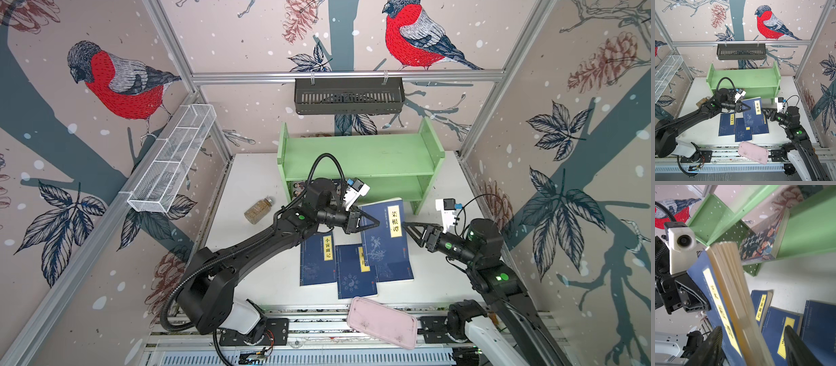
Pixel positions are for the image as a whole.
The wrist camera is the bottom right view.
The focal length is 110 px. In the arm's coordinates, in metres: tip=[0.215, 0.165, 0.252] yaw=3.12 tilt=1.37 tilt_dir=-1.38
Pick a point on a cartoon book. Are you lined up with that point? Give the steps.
Cartoon book: at (759, 245)
Going straight down, the gripper lands at: (834, 361)
Offset right in the picture ≈ -0.043 m
Offset up in the picture ≈ 0.272 m
Picture right, in the arm's axes = (cos(yaw), sin(yaw)) = (cos(3.12), sin(3.12)) = (-1.000, 0.022)
Picture up, in the arm's axes = (-sin(yaw), cos(yaw)) = (-0.022, -1.000)
Move = offset right × picture right + offset up × picture up = -0.043 × (-1.000, 0.022) + 0.272 × (-0.022, -1.000) = (0.037, -0.273) m
Goal = tip + move = (0.215, 0.165) + (0.037, -0.273) = (0.252, -0.108) m
Distance to move = √(0.037² + (-0.273)²) = 0.275 m
Lined up (within 0.02 m)? 0.275 ≥ 0.02, so no
